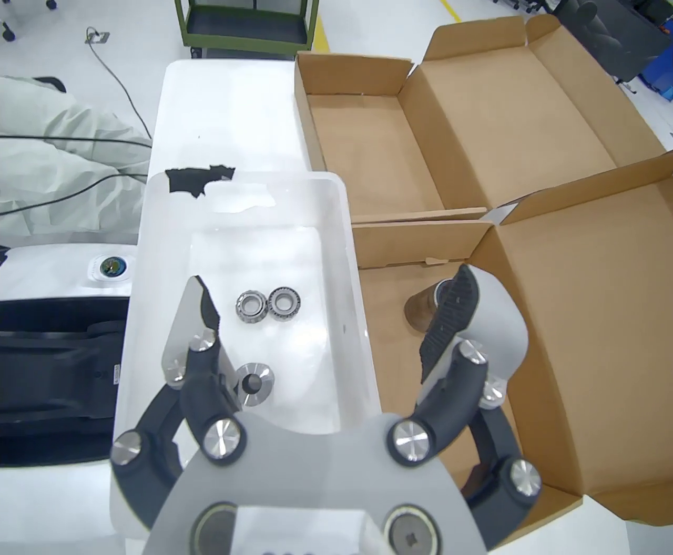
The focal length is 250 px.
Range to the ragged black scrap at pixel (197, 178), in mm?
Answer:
259mm
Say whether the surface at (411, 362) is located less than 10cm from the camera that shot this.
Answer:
nope
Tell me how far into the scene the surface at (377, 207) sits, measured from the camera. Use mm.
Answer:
379mm
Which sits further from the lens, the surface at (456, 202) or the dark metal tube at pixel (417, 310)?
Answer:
the surface at (456, 202)
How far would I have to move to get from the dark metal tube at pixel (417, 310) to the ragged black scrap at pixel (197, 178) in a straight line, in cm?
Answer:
28.5cm
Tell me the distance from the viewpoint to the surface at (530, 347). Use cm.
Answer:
27.2cm
